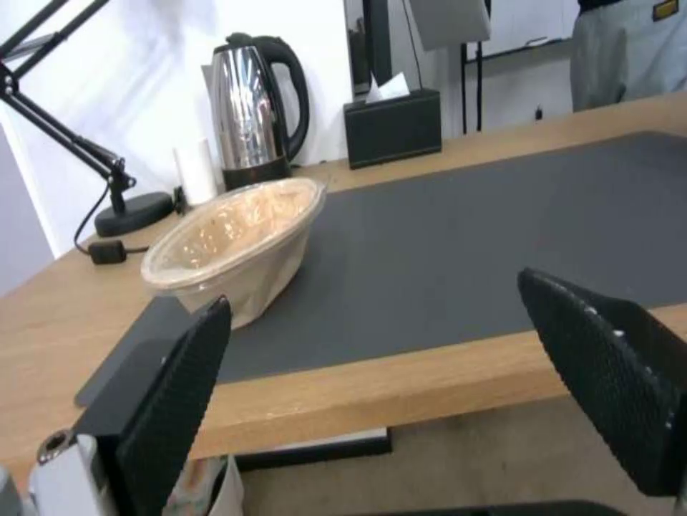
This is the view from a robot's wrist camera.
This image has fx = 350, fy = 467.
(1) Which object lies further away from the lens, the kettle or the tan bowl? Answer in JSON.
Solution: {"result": "kettle"}
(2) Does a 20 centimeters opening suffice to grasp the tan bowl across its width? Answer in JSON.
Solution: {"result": true}
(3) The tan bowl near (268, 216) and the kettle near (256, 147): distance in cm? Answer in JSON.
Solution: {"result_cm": 33.1}
